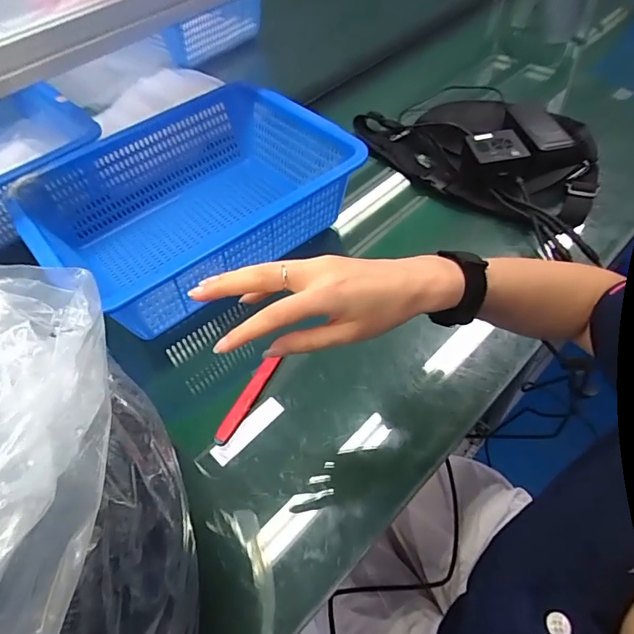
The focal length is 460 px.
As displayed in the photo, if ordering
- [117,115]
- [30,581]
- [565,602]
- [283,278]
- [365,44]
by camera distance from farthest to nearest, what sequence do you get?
[365,44] > [117,115] > [283,278] > [565,602] > [30,581]

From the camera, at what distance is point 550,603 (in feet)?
0.79

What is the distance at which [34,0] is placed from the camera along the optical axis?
1.524 ft

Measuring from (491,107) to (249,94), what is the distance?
40.2cm

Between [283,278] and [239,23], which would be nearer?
[283,278]

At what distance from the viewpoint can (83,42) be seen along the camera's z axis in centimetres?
46.0

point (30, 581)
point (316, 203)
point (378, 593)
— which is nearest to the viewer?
point (30, 581)

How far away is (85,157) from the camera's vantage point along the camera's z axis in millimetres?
641

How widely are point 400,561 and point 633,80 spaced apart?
1.32 meters

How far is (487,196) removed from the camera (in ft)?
2.20

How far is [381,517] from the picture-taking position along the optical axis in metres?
0.43

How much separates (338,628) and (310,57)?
1349 mm

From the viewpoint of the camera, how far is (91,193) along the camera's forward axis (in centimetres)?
66.4

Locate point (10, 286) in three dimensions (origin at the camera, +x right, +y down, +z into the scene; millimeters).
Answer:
(-183, -18, 278)

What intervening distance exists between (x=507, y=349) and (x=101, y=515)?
0.43 metres

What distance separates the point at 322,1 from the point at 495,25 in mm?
458

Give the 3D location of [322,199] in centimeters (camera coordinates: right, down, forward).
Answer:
(0.7, -15.0, 59.2)

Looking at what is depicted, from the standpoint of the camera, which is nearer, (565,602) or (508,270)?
(565,602)

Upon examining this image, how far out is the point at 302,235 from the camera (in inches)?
24.54

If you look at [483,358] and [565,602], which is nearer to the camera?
[565,602]

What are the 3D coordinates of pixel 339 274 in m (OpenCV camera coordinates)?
(0.015, -0.029, 0.316)

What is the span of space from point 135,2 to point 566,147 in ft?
1.89

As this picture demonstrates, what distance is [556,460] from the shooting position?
627 millimetres
